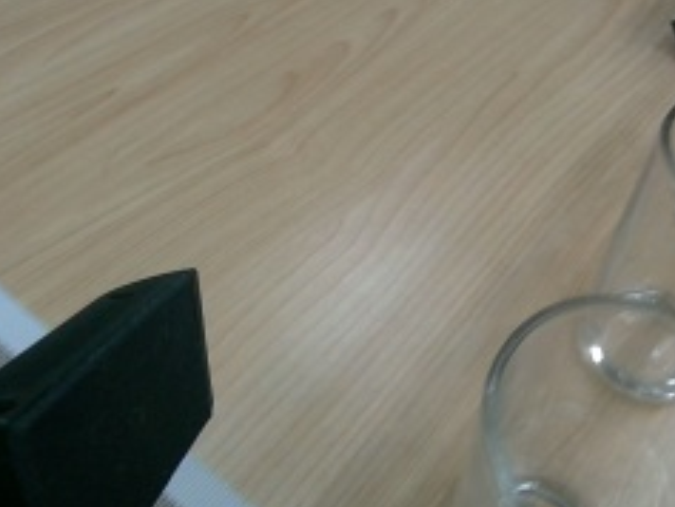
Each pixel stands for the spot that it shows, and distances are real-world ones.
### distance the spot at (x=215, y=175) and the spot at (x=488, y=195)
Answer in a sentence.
They're about 135 mm apart.

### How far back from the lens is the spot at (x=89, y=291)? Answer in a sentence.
It's 278 mm away.

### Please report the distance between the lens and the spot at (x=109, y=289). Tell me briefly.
About 279 mm.

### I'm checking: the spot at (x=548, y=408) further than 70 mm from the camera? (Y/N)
Y.

